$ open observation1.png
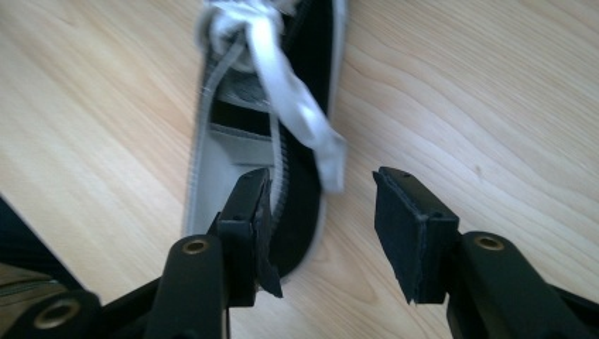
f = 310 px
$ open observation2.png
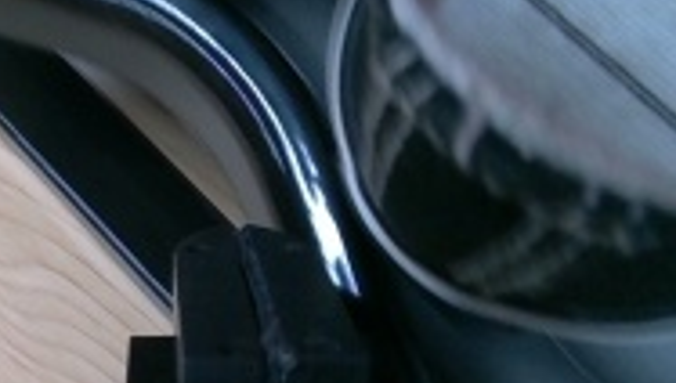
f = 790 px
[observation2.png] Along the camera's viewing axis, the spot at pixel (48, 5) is 14 centimetres out.
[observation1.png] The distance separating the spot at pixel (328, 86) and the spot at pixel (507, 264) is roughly 13 centimetres.
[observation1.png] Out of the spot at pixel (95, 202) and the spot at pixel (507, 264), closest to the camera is the spot at pixel (507, 264).
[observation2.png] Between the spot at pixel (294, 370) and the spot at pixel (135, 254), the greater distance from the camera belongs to the spot at pixel (135, 254).
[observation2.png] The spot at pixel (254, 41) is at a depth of 14 centimetres.
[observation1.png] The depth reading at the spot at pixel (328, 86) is 17 centimetres.
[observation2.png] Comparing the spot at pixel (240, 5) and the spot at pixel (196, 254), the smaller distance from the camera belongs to the spot at pixel (196, 254).
